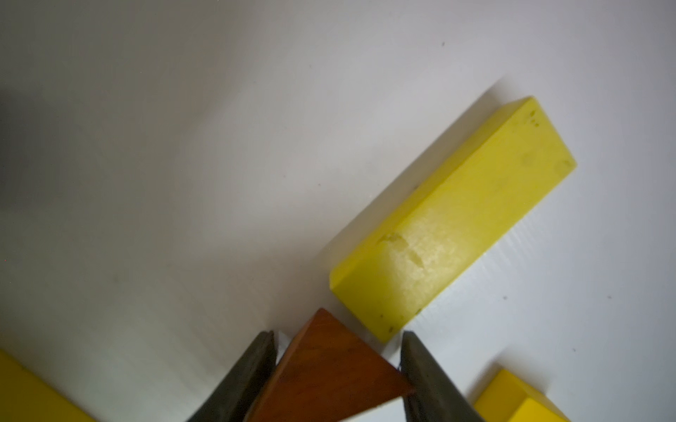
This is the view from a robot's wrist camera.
finger alignment to the scuffed yellow bar @ column 453, row 219	right: 3.9 cm, up: 5.0 cm
axial distance tip to the scuffed yellow bar @ column 453, row 219	0.7 cm
